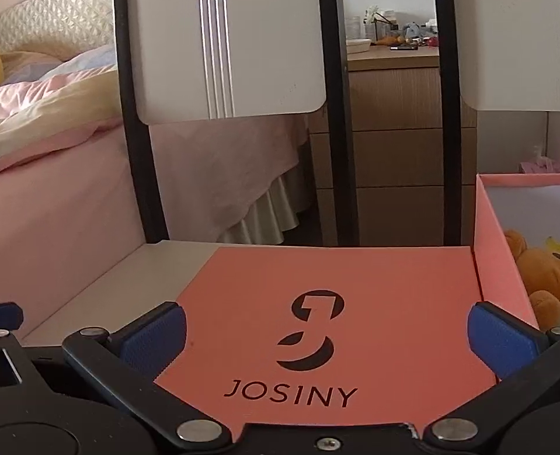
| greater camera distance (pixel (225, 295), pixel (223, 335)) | Pixel (225, 295) |
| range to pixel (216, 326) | 38.5 cm |
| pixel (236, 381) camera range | 31.7 cm |
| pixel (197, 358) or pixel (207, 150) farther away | Pixel (207, 150) |
